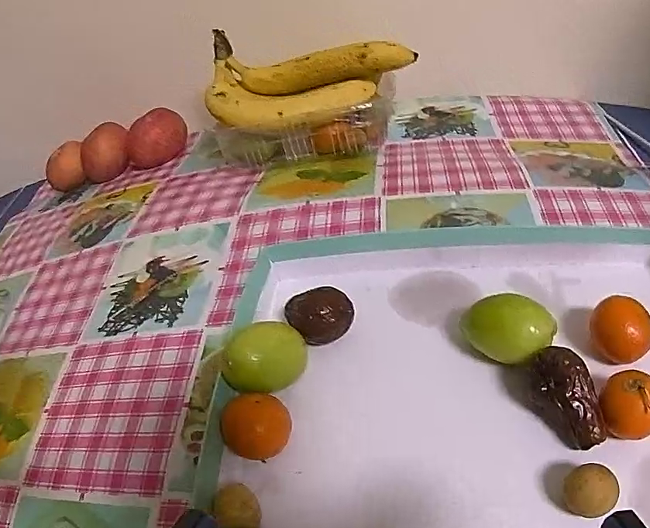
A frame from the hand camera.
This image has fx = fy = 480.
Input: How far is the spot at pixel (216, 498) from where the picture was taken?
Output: about 0.202 m
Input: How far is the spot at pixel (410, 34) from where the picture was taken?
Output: about 0.533 m
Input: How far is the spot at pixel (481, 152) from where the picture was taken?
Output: about 0.448 m
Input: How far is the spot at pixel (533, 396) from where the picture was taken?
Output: about 0.213 m
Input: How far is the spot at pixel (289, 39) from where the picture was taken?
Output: about 0.556 m
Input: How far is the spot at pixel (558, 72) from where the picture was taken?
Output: about 0.524 m
